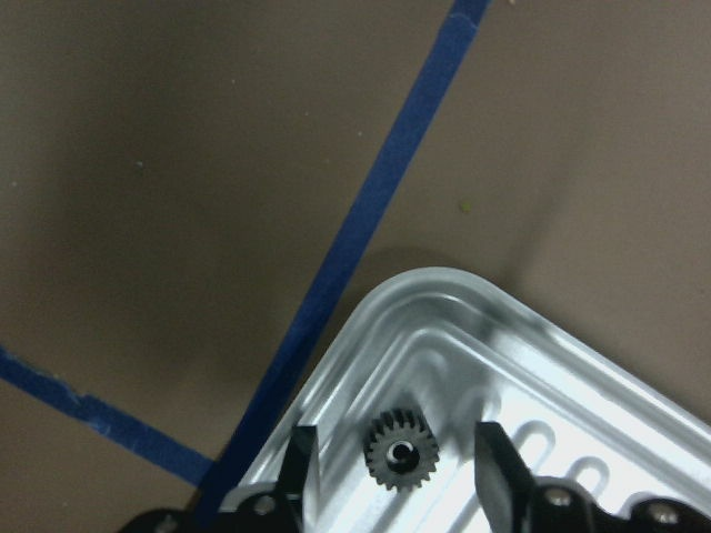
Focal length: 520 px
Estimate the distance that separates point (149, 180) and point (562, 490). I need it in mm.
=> about 147 mm
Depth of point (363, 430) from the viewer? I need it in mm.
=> about 165 mm
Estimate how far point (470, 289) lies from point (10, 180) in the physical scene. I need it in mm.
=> about 153 mm
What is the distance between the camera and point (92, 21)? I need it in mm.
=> about 165 mm
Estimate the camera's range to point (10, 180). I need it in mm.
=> about 166 mm
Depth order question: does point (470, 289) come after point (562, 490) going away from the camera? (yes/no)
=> yes
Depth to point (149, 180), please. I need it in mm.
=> about 168 mm
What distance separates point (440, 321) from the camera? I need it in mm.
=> about 169 mm
